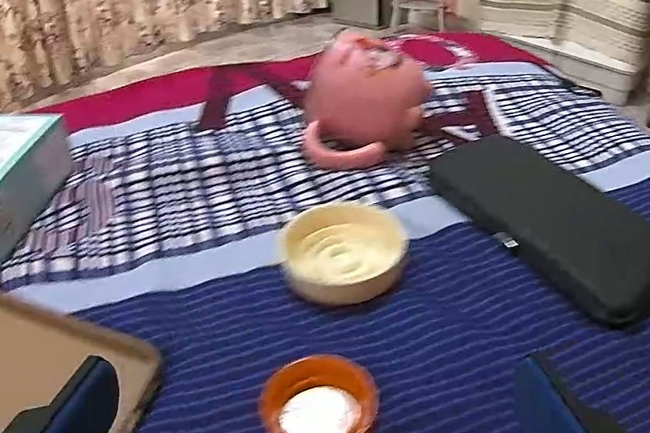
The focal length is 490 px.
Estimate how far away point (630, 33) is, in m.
1.49
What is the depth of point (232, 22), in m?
2.56
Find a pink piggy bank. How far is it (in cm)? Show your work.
Position in the image: (366, 93)
Endpoints: (307, 89), (418, 126)
Size in the image = sqrt((418 - 307)**2 + (126 - 89)**2) = 117 px
True size ~ 7.5 cm
Distance from the camera = focal length * true size / size in the image = 490 * 7.5 / 117 = 31.4 cm
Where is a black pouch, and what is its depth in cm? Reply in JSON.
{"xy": [579, 237], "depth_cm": 22.4}
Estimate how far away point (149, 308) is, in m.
0.22
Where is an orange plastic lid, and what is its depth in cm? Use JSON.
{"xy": [318, 406], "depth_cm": 17.2}
